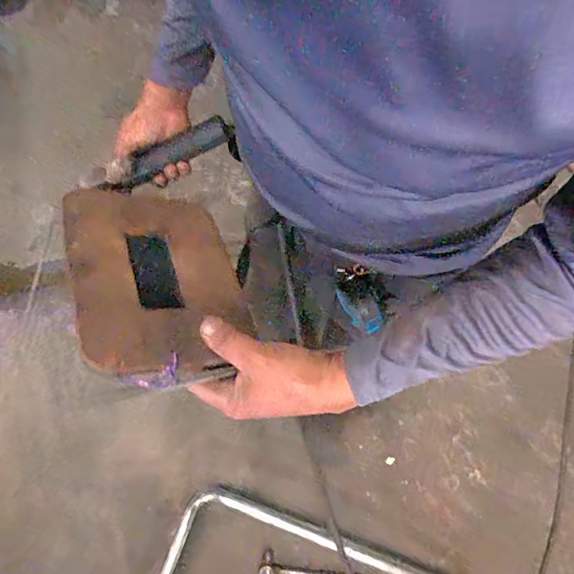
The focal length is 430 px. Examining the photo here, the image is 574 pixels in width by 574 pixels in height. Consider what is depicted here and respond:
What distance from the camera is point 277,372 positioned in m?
0.36

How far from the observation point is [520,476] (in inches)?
51.56

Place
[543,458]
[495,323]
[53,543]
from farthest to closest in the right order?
1. [543,458]
2. [53,543]
3. [495,323]

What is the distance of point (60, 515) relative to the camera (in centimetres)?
111.0

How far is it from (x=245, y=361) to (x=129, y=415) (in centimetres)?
99.7

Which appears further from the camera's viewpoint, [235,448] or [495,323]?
[235,448]

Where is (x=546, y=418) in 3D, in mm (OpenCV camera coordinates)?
(821, 417, 1371)

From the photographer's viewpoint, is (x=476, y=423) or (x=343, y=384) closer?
(x=343, y=384)

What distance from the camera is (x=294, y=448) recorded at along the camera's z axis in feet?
4.08

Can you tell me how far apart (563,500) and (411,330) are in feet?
4.29

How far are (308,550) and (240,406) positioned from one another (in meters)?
1.03

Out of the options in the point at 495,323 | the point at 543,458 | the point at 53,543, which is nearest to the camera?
the point at 495,323

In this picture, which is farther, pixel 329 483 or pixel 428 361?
pixel 329 483

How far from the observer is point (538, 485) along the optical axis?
1.29 meters

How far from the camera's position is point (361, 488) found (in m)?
1.23

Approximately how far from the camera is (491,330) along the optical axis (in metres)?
0.34

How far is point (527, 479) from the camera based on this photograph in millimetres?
1300

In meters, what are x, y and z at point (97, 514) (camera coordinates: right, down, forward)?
(-0.511, 0.613, 1.158)

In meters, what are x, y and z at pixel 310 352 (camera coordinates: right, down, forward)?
(0.020, 0.057, 0.374)

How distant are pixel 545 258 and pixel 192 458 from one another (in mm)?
1106

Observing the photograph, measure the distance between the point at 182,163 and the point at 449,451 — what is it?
1.17 m

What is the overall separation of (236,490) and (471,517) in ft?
2.26

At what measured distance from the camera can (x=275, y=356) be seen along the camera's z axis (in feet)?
1.20
